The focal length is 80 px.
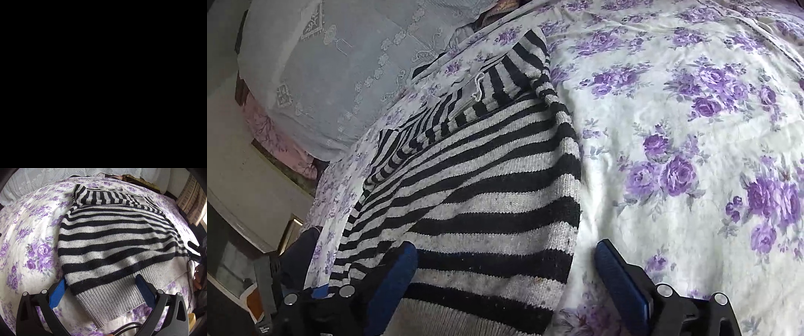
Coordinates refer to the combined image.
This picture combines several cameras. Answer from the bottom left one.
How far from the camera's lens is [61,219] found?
158 millimetres

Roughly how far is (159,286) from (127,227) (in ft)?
0.43

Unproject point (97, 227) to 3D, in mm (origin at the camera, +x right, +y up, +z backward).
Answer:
(-9, 50, -151)

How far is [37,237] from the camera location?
11.8 cm

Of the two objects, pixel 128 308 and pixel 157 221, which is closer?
pixel 128 308

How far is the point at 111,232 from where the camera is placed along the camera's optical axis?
14.7 centimetres

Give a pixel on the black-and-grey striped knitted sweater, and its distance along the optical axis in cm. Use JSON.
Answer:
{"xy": [116, 240], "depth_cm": 14.0}

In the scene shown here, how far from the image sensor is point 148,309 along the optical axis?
3.53 inches

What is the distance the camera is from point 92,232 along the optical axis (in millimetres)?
144

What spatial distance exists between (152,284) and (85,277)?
105mm

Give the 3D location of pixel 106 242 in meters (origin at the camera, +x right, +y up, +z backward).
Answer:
(0.007, 0.019, -0.137)

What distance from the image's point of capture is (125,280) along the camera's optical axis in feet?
0.34

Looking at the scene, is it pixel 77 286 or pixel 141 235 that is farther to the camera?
pixel 141 235

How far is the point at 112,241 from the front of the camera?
139 mm

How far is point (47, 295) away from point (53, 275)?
4.5 cm

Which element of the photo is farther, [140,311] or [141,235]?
[141,235]

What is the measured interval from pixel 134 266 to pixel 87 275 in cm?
7.1

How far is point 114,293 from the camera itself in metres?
0.10
